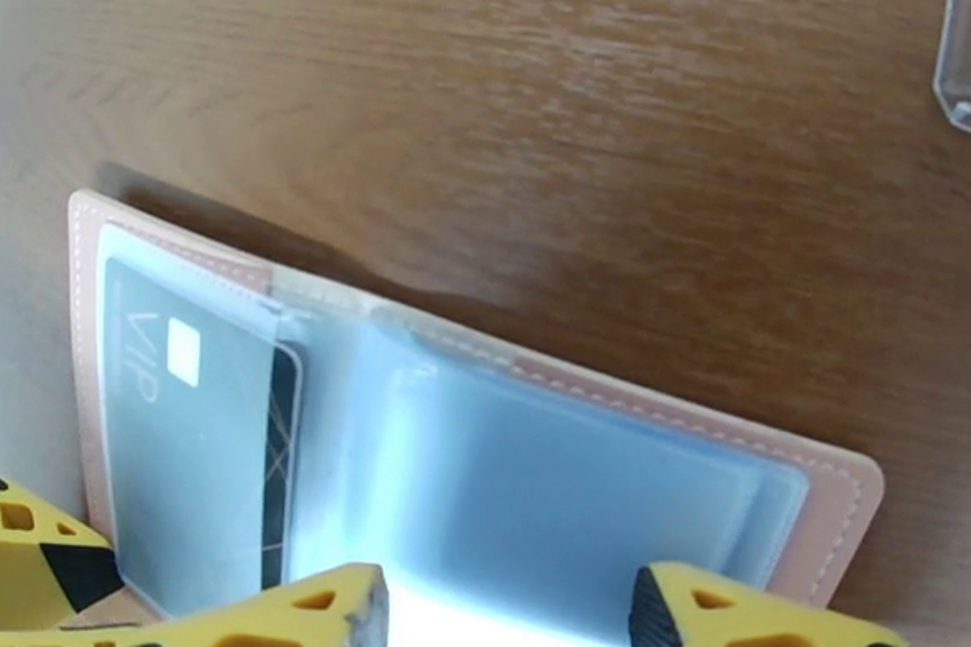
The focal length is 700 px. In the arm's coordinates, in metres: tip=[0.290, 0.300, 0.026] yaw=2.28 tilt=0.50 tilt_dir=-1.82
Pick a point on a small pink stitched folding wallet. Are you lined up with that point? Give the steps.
Small pink stitched folding wallet: at (467, 457)
Where the gripper would land: (571, 539)
Gap right in the image ≈ -0.017 m
Gap up in the image ≈ 0.012 m
Image right, in the arm's axes = (cos(yaw), sin(yaw)) = (cos(2.28), sin(2.28)) = (-0.651, 0.759)
Image up, in the arm's axes = (-sin(yaw), cos(yaw)) = (-0.759, -0.651)
Move = gap right × image right + gap up × image up = -0.017 × (-0.651, 0.759) + 0.012 × (-0.759, -0.651) = (0.002, -0.021) m
Target = tip + move = (0.290, 0.300) + (0.002, -0.021) = (0.292, 0.279) m
Length of the move = √(0.002² + (-0.021)²) = 0.021 m
Lined up (within 0.02 m)? 0.021 ≥ 0.02, so no
